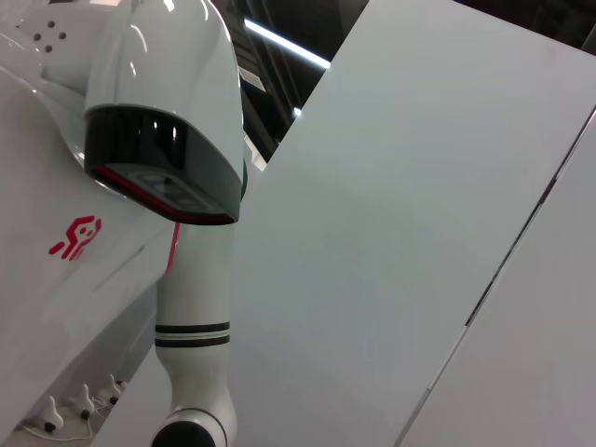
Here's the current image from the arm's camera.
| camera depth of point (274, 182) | 91.2 cm |
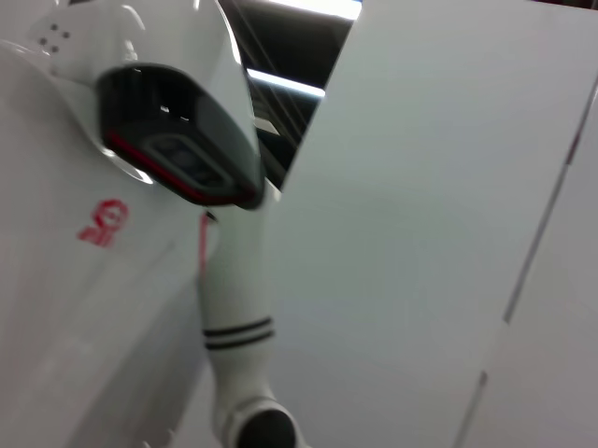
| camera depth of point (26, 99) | 25.3 cm |
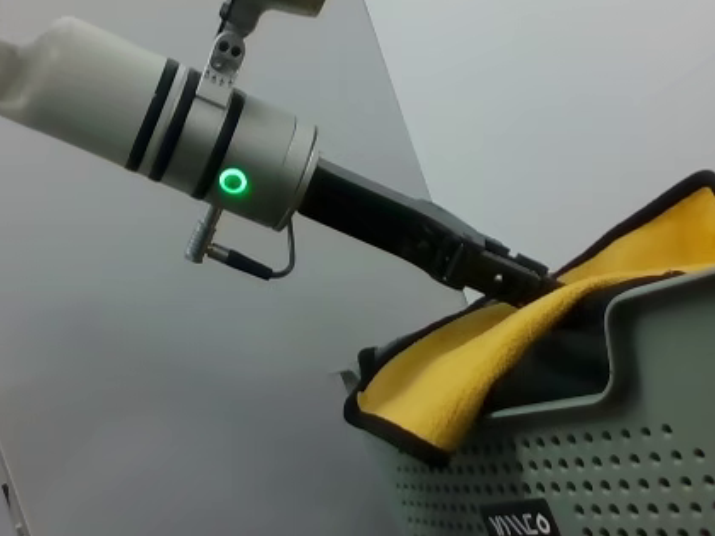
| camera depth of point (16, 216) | 72.7 cm |
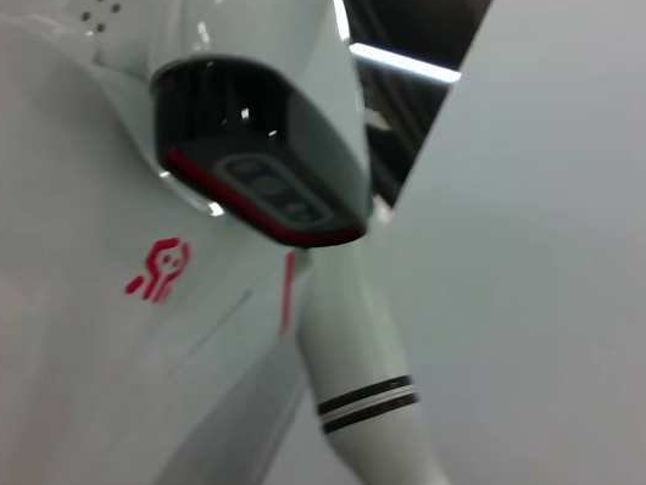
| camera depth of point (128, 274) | 28.9 cm |
